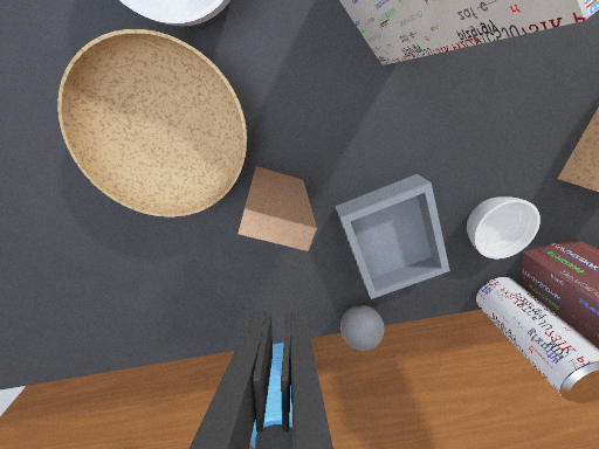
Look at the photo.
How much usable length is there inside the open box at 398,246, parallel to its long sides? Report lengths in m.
0.094
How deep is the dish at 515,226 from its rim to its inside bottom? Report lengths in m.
0.021
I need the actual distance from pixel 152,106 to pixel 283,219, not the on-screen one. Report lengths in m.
0.172
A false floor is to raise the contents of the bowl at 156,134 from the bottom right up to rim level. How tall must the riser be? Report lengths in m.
0.038
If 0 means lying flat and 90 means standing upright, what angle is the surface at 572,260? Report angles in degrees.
90
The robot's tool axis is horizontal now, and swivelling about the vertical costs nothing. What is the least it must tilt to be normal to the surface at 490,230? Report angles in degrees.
90
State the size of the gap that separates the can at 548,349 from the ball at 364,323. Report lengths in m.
0.128
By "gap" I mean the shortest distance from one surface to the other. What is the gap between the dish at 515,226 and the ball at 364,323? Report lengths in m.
0.131
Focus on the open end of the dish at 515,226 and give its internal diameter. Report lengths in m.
0.064
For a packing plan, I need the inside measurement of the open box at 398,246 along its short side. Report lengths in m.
0.076
